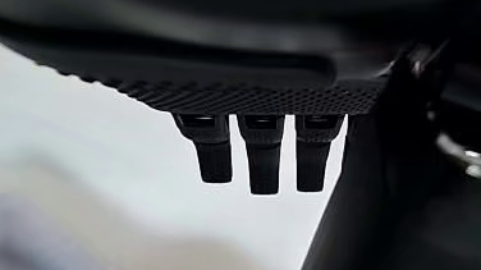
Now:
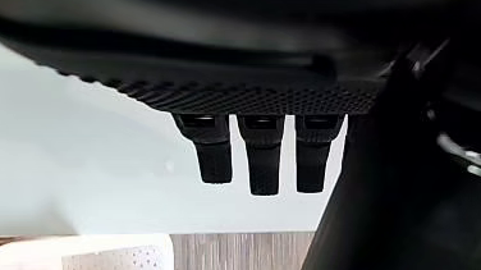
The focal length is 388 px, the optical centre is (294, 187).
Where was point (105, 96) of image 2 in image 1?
[61, 199]
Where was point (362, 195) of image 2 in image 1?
on the gripper
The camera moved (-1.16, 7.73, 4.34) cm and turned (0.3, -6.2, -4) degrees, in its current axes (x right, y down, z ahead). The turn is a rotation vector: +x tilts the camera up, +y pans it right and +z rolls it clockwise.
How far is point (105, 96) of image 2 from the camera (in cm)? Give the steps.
Same point in image 1: (61, 199)
Lens distortion: small
Corrected for the turn = (61, 199) rotated by (-0.3, 6.2, 4) degrees = (114, 186)
Shift in y = 186 − 96 = 90 px
Pixels from centre = 186 − 187 = -1 px
Depth = (focal length × move down − pixels from centre × move ahead) ÷ shift = (388 × 7.73 − (-1) × 4.34) ÷ 90 = (2999.24 − (-4.34)) ÷ 90 = 3003.58 ÷ 90 = 33.4 cm
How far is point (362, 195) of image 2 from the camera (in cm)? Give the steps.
Same point in image 1: it moves with the camera, so can't triangulate
Estimated depth ≈ 7.4 cm
